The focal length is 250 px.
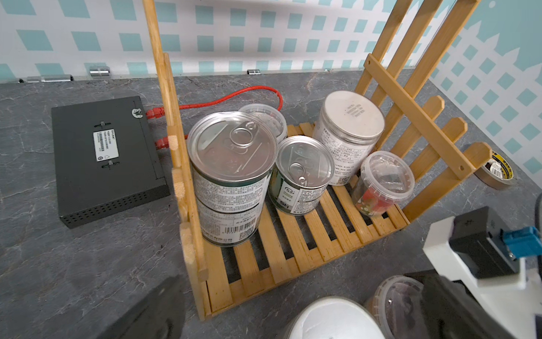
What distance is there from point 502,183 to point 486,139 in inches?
6.32

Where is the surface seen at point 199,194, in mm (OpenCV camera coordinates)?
(-59, 19, 220)

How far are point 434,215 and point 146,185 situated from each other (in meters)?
0.421

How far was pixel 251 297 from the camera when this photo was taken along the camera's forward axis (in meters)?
0.266

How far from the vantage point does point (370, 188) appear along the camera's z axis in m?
0.294

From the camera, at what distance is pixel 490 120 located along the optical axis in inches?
23.36

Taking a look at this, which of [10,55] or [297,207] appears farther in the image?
[10,55]

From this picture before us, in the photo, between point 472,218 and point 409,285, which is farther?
point 409,285

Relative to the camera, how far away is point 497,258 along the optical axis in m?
0.139

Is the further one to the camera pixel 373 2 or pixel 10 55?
pixel 373 2

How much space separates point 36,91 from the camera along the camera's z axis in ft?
1.284

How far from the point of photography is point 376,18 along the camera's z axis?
561mm

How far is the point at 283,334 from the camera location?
0.200m

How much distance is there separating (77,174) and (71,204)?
0.119ft

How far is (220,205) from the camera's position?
0.217 m

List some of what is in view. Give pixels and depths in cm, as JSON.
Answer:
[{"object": "white-lidded canister", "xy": [351, 118], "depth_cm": 29.2}, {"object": "wooden shelf", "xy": [301, 251], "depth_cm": 29.8}, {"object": "small tin", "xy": [304, 163], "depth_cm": 29.3}, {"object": "black box", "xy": [104, 157], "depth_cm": 32.0}]

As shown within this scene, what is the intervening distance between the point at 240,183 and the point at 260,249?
0.448 ft

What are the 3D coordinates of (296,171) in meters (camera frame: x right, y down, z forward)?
(0.031, 0.002, 0.285)
